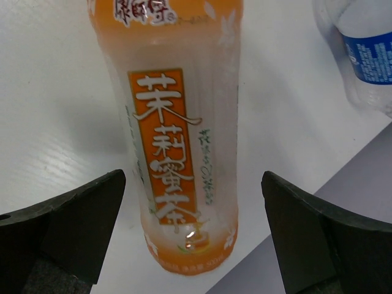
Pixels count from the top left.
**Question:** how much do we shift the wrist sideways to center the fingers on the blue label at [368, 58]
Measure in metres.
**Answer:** right 0.111 metres

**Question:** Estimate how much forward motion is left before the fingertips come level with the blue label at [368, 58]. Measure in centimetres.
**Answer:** 5.8 centimetres

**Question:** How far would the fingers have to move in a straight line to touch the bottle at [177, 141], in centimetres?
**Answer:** 5.0 centimetres

